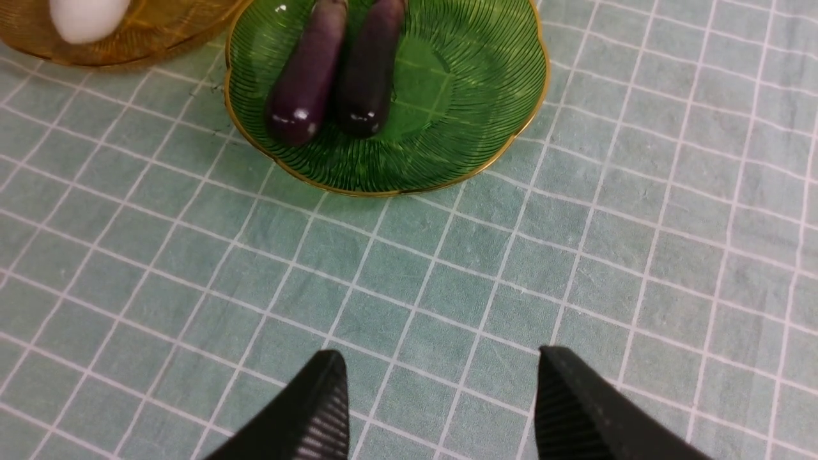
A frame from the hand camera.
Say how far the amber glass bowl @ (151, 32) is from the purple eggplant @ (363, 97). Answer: They're about 8.8 in apart.
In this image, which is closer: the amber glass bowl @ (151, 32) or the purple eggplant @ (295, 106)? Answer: The nearer one is the purple eggplant.
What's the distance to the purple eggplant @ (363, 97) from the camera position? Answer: The purple eggplant @ (363, 97) sits about 17.0 in away.
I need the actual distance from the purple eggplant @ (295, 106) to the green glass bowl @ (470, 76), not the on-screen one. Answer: Straight line: 5.9 in.
